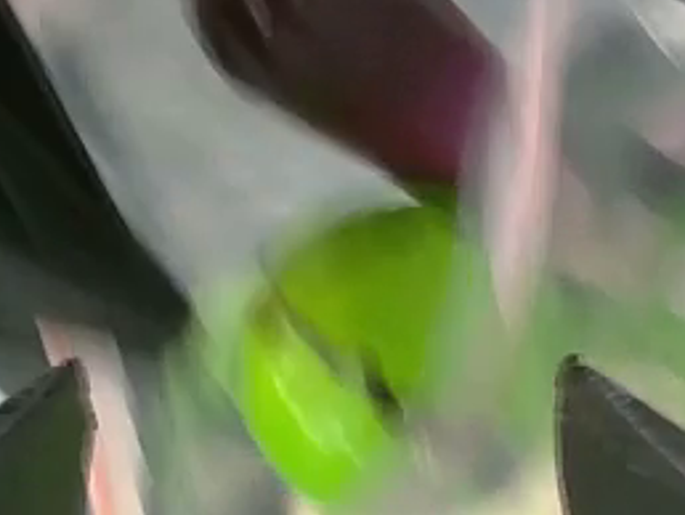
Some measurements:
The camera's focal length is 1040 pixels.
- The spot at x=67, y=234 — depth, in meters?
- 0.179 meters.
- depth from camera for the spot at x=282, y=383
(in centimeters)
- 23.2 centimeters.
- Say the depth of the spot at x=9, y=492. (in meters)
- 0.116 meters.
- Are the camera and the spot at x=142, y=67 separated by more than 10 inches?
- Yes.
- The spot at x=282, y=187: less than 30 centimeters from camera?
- No.
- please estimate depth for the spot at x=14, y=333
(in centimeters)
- 17.5 centimeters.
